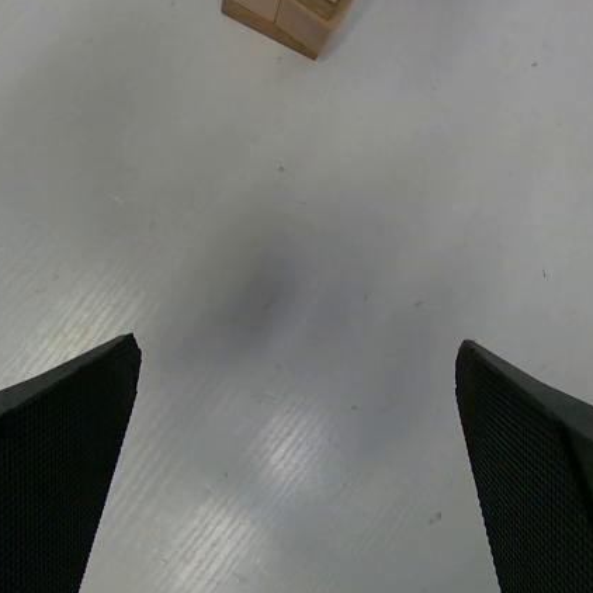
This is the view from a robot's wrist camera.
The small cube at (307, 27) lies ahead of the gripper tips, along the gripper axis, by 8.2 inches.
